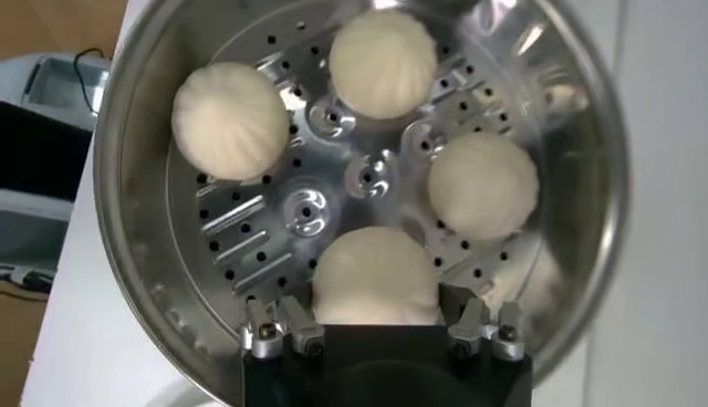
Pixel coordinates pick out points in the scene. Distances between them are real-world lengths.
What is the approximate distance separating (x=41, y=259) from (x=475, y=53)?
1.031 metres

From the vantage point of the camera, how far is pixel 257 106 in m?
0.224

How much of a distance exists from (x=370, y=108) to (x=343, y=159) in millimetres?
41

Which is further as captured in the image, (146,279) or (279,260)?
(279,260)

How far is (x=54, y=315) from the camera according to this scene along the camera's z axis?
1.223ft

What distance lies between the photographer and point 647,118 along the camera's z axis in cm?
41.0

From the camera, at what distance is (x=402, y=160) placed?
0.270 meters

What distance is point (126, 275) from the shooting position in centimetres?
18.3

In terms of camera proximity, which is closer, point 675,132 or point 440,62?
point 440,62

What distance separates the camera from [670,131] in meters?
0.388

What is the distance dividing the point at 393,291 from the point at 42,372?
1.283 feet

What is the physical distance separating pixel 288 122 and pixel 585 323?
0.215 metres

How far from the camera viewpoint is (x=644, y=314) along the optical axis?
37.8 centimetres

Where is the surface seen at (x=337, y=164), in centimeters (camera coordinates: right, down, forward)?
(-1.5, -3.0, 26.6)

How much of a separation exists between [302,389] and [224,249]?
152mm

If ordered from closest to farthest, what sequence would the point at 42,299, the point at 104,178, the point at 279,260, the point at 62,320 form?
the point at 104,178 < the point at 279,260 < the point at 62,320 < the point at 42,299

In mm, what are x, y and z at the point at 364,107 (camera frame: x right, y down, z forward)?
(4, -68, 253)

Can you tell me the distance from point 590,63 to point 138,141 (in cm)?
27.2

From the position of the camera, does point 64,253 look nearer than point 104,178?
No

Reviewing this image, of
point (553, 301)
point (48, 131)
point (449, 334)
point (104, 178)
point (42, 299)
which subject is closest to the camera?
point (449, 334)

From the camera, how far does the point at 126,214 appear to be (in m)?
0.197

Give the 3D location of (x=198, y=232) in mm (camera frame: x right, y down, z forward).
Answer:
(-111, 19, 252)

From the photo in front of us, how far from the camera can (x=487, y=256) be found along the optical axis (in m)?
0.265
